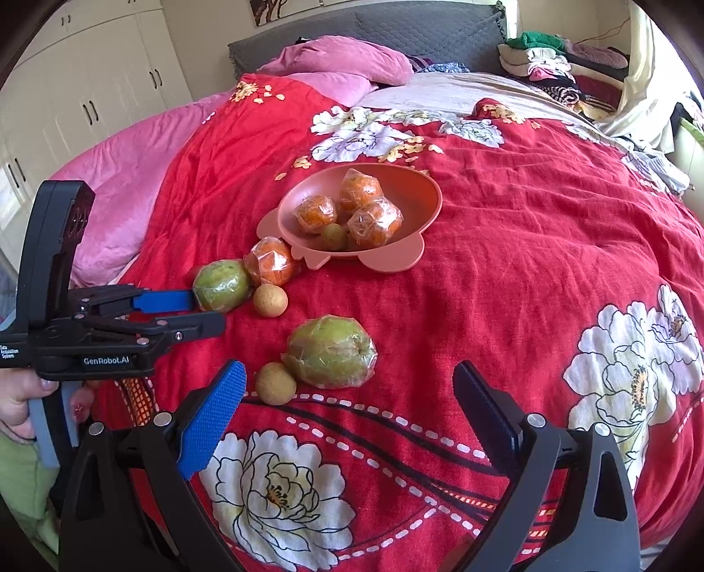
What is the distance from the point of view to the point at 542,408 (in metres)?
0.104

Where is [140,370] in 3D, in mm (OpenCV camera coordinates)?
(-109, 42, 106)

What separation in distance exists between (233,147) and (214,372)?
0.367m

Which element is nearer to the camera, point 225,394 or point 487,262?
point 225,394

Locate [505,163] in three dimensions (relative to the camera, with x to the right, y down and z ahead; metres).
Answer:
(0.184, -0.148, 0.253)

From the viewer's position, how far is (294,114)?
422 millimetres

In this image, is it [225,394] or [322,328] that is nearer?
[225,394]

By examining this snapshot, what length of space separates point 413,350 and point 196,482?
163mm

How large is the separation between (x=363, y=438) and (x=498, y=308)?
10.7 centimetres

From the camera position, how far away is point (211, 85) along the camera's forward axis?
1795mm

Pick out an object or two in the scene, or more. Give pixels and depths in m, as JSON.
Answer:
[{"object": "red floral quilt", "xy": [528, 246], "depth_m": 0.168}]

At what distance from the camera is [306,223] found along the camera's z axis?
23.2 centimetres

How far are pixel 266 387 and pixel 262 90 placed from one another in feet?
1.694

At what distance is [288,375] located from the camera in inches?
5.89

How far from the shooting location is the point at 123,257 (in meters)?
0.320

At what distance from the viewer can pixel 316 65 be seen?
64.5 centimetres

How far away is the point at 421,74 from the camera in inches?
44.77

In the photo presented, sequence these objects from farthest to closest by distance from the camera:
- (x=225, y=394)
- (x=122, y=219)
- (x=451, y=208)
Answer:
(x=122, y=219) → (x=451, y=208) → (x=225, y=394)
